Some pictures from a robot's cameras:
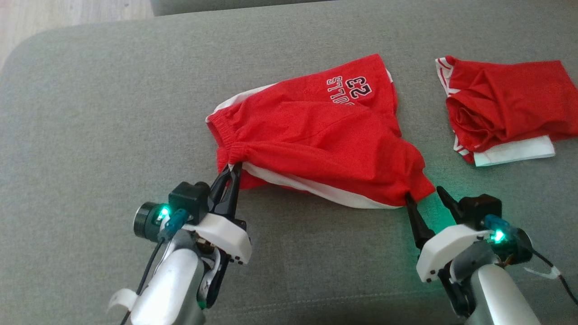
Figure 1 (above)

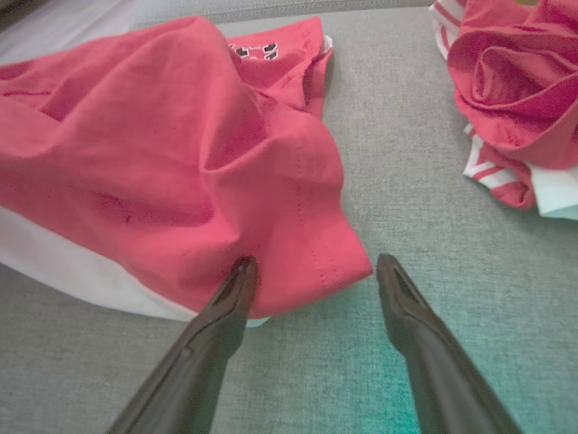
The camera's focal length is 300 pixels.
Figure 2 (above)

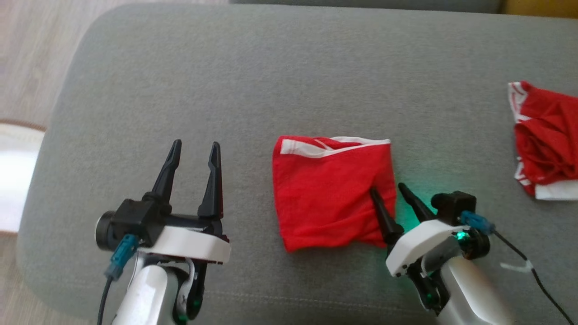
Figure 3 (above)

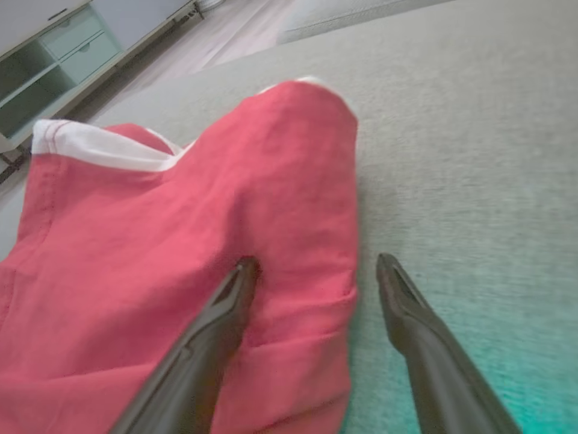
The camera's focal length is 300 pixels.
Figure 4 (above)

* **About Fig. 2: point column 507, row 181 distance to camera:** 127 millimeters.
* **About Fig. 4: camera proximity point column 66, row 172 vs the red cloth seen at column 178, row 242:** The red cloth seen at column 178, row 242.
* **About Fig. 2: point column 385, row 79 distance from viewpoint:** 199 millimeters.
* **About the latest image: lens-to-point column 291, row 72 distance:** 258 millimeters.
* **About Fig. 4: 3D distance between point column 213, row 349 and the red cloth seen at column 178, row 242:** 50 millimeters.
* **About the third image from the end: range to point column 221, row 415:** 103 millimeters.
